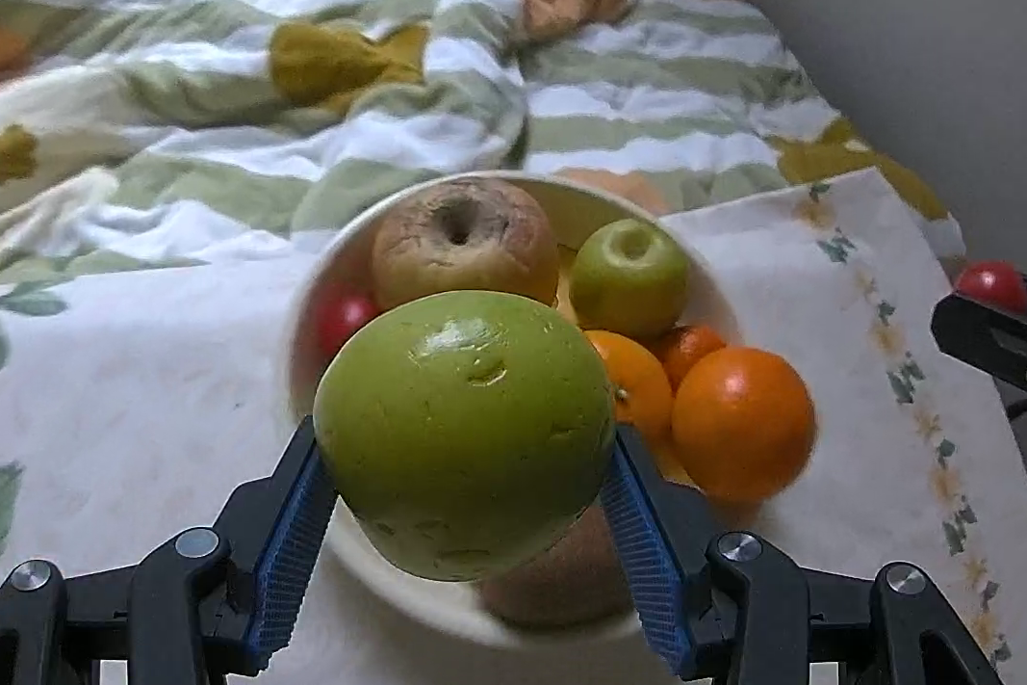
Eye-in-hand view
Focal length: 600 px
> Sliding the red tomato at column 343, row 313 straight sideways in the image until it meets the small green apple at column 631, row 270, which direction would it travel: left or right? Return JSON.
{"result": "right"}
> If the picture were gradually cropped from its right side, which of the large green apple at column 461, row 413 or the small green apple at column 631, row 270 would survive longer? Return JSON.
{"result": "the large green apple"}
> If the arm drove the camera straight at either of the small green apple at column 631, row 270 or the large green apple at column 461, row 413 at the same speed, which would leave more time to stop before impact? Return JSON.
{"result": "the small green apple"}
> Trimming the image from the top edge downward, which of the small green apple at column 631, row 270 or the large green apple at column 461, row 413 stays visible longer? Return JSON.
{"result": "the large green apple"}
